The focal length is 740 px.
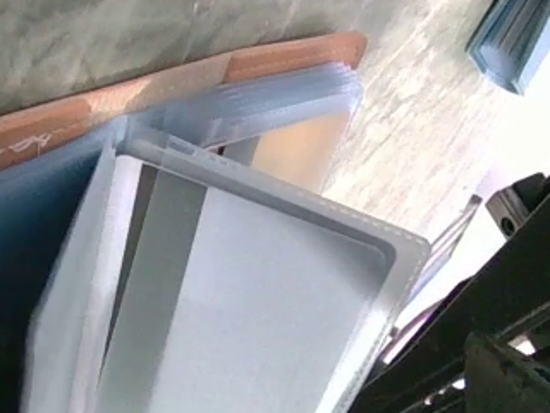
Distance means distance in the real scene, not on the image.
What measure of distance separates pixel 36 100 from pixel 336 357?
78mm

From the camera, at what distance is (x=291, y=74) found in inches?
7.42

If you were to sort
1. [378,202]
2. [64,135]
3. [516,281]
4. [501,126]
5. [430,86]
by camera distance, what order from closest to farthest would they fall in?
[64,135] < [516,281] < [430,86] < [378,202] < [501,126]

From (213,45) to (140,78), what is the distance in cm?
2.2

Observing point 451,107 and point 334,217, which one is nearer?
point 334,217

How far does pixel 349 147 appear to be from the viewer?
274 millimetres

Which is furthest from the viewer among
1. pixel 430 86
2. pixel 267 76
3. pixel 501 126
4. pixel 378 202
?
pixel 501 126

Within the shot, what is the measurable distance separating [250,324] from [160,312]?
0.02 meters

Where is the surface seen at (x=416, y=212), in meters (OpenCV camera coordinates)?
(0.090, 0.004, 0.469)

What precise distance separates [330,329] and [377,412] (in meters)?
0.03

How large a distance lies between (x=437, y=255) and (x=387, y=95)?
430 millimetres

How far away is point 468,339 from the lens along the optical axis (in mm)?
144

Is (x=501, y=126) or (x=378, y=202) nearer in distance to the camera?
(x=378, y=202)

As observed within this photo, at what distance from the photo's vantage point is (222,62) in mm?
162

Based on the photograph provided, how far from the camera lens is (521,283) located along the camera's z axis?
0.15 meters

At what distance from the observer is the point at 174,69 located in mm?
147

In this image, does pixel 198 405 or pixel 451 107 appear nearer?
pixel 198 405

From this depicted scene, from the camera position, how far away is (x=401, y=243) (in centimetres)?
14.0

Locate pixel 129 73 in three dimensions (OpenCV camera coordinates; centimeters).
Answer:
(-2.6, -2.4, 13.6)

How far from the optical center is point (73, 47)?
11.9 cm

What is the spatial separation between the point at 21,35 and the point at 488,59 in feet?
0.93

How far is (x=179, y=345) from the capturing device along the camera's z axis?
15.8cm

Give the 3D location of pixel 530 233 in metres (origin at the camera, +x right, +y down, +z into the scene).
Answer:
(0.051, 0.005, 0.147)
